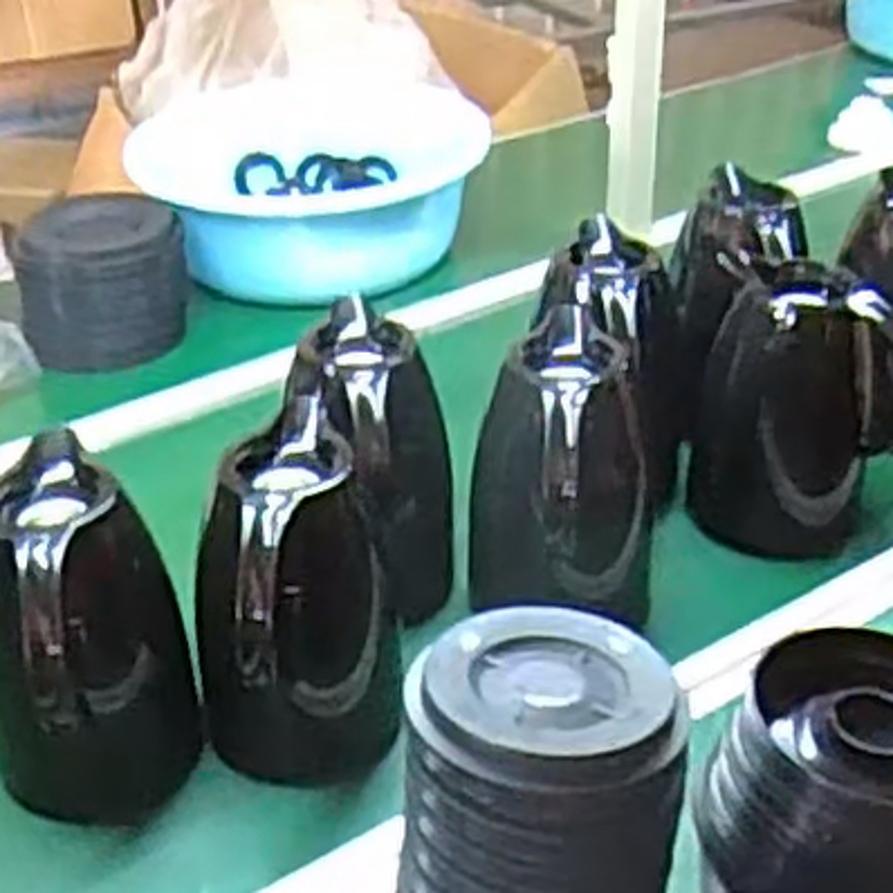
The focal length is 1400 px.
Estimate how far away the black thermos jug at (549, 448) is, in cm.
94.8
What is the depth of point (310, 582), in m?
0.78
